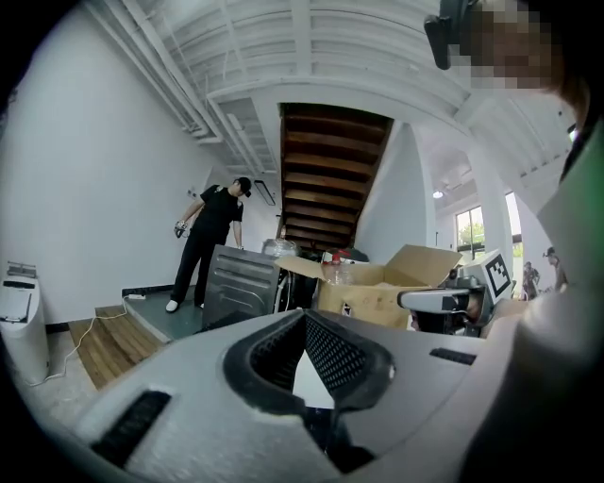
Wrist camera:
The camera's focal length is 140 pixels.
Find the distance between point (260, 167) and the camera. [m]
approximately 2.420 meters
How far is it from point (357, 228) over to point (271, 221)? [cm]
approximately 252.9 centimeters
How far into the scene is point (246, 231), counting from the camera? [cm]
approximately 381.6 centimeters
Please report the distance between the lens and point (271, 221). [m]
approximately 4.166 meters
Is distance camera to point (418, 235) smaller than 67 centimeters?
no
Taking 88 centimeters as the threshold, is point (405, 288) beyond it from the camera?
no
